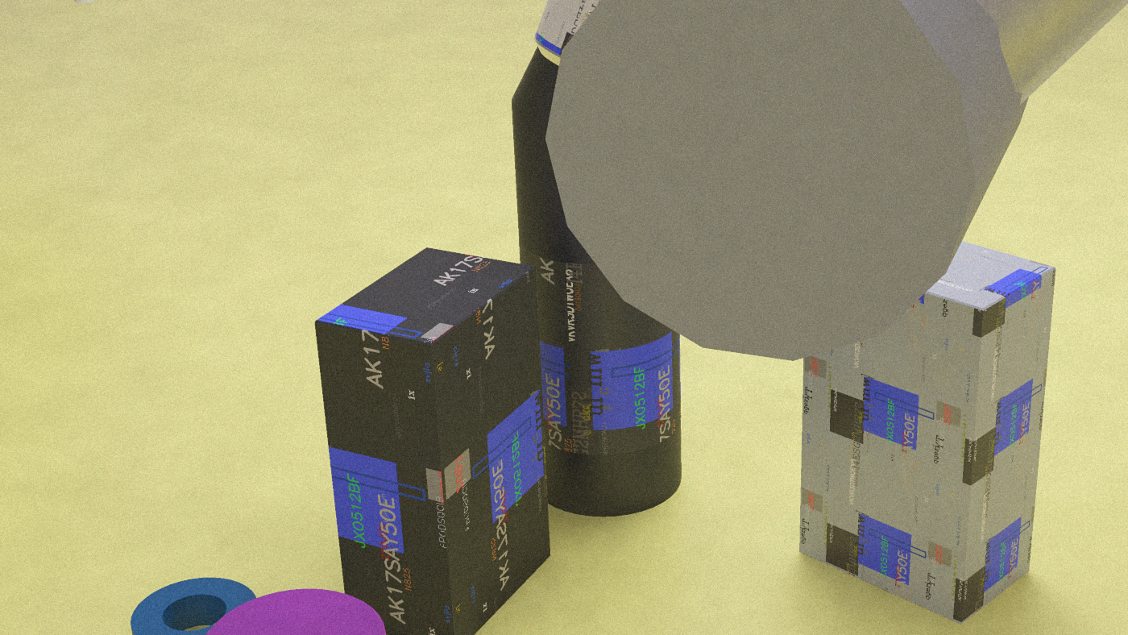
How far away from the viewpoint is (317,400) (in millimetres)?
1108

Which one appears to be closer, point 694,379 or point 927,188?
point 927,188

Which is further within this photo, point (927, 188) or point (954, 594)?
point (954, 594)

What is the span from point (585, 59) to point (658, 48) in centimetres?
1.9

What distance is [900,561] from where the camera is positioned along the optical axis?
87.0 centimetres

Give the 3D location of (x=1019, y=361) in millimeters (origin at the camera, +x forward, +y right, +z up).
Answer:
(822, 220, -21)

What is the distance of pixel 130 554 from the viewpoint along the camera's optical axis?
94.7 centimetres

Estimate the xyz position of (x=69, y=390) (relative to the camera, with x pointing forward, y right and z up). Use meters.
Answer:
(1.135, -0.329, -0.049)

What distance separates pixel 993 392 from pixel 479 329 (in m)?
0.247

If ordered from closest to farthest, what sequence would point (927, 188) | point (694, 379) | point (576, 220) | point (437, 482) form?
point (927, 188)
point (576, 220)
point (437, 482)
point (694, 379)

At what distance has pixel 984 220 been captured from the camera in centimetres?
134.3

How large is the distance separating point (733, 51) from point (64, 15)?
180.4 cm

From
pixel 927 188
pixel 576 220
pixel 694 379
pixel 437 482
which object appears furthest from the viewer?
pixel 694 379

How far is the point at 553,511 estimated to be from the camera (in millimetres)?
970

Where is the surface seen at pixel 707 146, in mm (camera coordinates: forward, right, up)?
(406, 34, 41)

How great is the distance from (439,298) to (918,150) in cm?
46.0

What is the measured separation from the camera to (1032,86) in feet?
1.464

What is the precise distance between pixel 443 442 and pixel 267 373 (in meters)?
0.373

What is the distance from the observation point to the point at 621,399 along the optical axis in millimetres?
932

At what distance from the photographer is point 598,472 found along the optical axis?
3.120 ft

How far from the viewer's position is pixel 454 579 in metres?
0.834

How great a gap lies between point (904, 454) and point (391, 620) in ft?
0.888
